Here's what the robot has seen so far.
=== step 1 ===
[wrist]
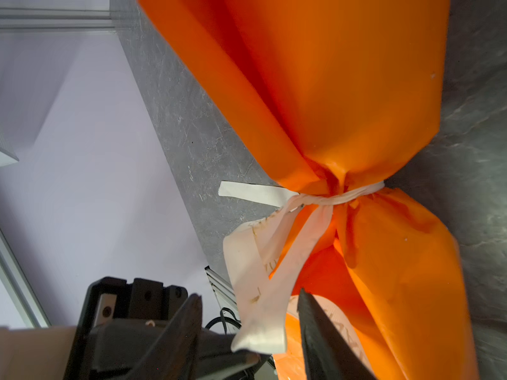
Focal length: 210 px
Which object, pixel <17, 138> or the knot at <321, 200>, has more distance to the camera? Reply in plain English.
Of pixel <17, 138> and the knot at <321, 200>, the more remote from the camera is pixel <17, 138>.
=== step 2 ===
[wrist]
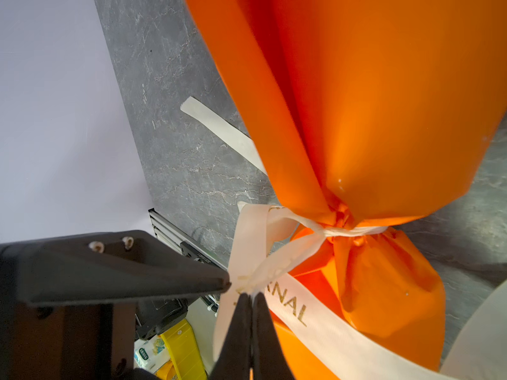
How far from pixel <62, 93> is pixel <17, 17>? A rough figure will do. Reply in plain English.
The distance of pixel <17, 17> from pixel <62, 93> is about 0.14 metres.
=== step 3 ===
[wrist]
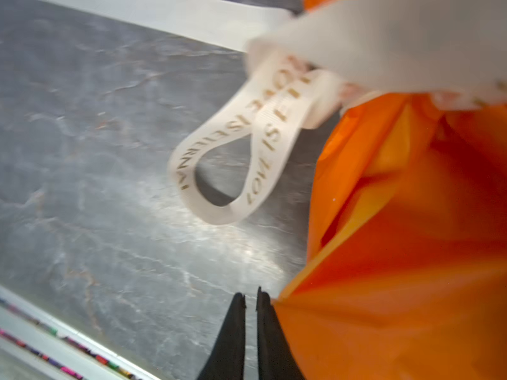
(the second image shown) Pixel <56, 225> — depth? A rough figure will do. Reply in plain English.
From the lens, pixel <56, 225> is about 0.52 metres away.
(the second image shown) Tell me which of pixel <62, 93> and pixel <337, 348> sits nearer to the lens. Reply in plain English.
In the comparison between pixel <62, 93> and pixel <337, 348>, the closer to the camera is pixel <337, 348>.
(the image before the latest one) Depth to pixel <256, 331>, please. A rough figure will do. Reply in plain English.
From the look of it, pixel <256, 331> is 0.07 metres from the camera.
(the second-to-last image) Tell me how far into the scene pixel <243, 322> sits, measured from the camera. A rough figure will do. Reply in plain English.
Pixel <243, 322> lies at roughly 0.08 metres from the camera.
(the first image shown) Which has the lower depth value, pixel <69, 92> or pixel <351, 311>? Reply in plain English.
Between pixel <69, 92> and pixel <351, 311>, the one that comes first in depth is pixel <351, 311>.
